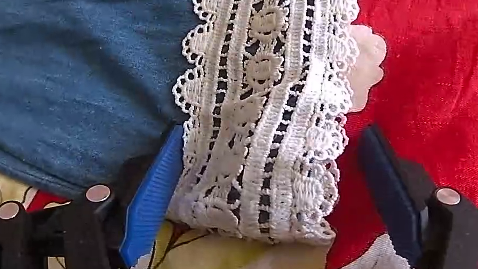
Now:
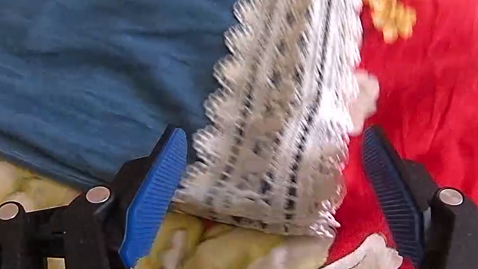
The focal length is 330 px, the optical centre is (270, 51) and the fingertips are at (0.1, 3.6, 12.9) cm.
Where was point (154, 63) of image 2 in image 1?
[115, 36]
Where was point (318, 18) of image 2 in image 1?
out of view
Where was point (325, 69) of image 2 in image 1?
[314, 32]
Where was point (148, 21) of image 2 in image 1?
out of view
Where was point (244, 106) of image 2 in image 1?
[219, 88]
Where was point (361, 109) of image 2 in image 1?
[364, 75]
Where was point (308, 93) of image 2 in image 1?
[291, 66]
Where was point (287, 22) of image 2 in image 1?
out of view
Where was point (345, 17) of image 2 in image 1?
out of view
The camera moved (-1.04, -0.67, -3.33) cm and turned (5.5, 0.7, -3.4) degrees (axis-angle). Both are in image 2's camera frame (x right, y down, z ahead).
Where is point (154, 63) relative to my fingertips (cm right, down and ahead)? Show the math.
In image 1: (115, 36)
Lens distortion: too large to triangulate
Depth by eye ≈ 17.2 cm
Right of the camera ≈ -6.3 cm
Down from the camera ≈ 0.7 cm
From the fingertips = (right, down, depth) - fingertips = (-6.3, 0.7, 17.2) - (0.1, 3.6, 12.9) = (-6.4, -2.9, 4.3) cm
Between the fingers? no
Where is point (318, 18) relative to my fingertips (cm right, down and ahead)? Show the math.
In image 1: out of view, so can't triangulate
Depth by eye ≈ 17.4 cm
Right of the camera = (x - centre x) · depth / focal length = (318 - 270) · 17.4 / 330 = 2.5 cm
Down from the camera = (y - centre y) · depth / focal length = (18 - 51) · 17.4 / 330 = -1.7 cm
From the fingertips = (right, down, depth) - fingertips = (2.5, -1.7, 17.4) - (0.1, 3.6, 12.9) = (2.4, -5.3, 4.5) cm
Between the fingers? no
